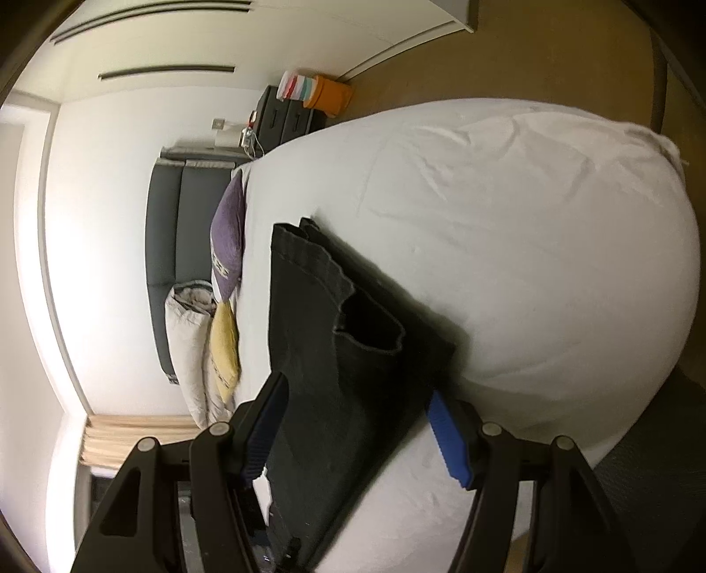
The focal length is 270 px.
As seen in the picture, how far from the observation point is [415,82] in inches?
32.19

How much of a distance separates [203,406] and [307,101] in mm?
2218

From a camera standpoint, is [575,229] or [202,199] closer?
[575,229]

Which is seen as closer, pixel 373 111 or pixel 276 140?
pixel 373 111

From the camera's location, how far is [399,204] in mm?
161

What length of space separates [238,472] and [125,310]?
2730 millimetres

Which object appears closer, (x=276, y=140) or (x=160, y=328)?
(x=276, y=140)

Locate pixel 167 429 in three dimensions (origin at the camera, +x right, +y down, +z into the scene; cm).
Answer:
(-186.7, 122.2, 206.9)

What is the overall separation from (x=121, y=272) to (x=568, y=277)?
8.847 feet

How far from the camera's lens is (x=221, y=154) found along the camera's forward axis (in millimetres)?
1635

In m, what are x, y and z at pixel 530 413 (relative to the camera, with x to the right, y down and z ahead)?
(0.069, 0.042, 0.086)

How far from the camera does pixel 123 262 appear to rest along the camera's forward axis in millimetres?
1715

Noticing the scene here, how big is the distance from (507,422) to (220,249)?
1.104 m

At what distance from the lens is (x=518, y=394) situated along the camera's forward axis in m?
0.092

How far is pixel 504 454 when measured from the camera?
2.49 inches

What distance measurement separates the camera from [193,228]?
69.71 inches

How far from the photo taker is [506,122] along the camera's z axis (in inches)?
3.46
